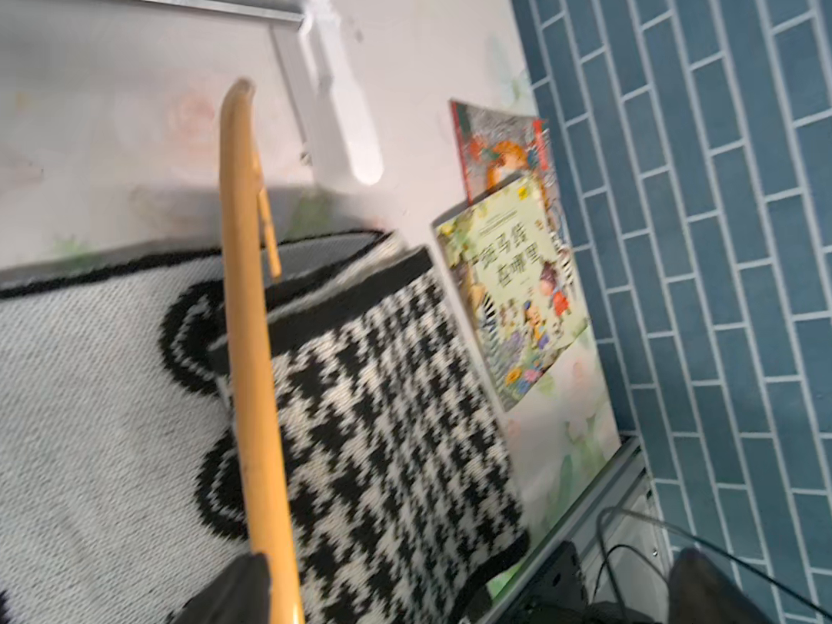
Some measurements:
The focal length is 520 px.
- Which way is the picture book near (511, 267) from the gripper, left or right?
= right
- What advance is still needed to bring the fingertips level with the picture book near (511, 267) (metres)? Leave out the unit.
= 0.414
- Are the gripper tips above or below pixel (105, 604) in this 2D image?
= above
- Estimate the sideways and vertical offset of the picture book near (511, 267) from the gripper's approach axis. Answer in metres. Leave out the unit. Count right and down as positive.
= (0.046, 0.156)
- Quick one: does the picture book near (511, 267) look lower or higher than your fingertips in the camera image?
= higher
